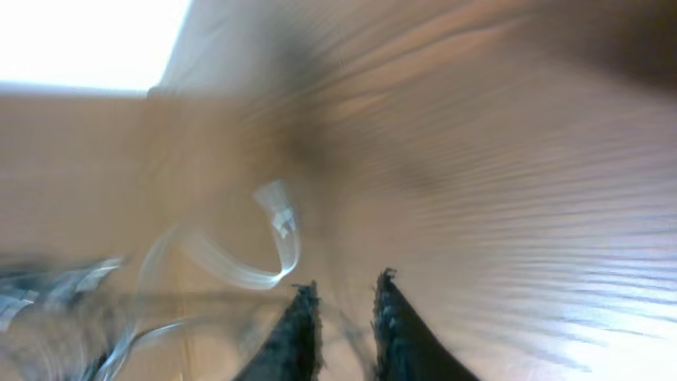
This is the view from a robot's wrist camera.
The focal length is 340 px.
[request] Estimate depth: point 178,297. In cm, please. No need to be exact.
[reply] ~92 centimeters.
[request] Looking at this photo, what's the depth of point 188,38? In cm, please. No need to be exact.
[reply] ~63 centimeters.
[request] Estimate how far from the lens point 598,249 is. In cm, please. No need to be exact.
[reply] ~16 centimeters.
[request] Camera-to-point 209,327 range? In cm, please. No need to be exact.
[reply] ~71 centimeters.
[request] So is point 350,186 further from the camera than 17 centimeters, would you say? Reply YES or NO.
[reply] YES.
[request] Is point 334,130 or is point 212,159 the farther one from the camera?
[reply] Point 212,159.
